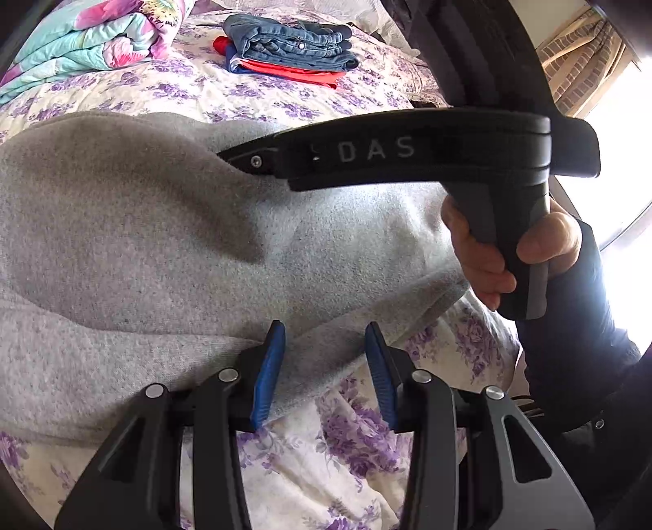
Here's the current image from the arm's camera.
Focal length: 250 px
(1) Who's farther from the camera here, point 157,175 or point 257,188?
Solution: point 257,188
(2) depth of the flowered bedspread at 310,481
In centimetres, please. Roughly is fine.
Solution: 9 cm
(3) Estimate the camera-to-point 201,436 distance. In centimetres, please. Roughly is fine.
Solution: 5 cm
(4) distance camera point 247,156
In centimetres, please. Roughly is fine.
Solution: 10 cm
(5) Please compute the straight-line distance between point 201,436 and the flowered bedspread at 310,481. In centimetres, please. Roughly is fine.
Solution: 7 cm
